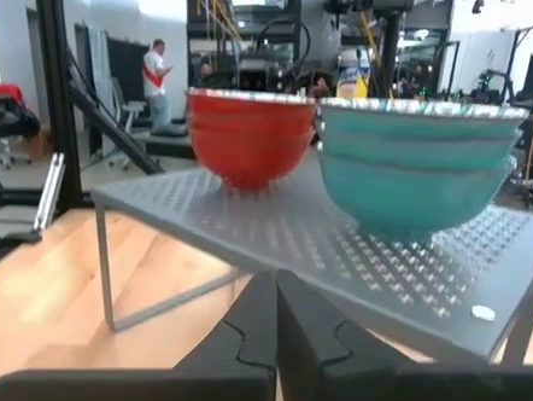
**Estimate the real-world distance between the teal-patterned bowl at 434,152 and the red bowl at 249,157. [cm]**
Around 15.5 cm

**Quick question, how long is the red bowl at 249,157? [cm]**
Around 8.7 cm

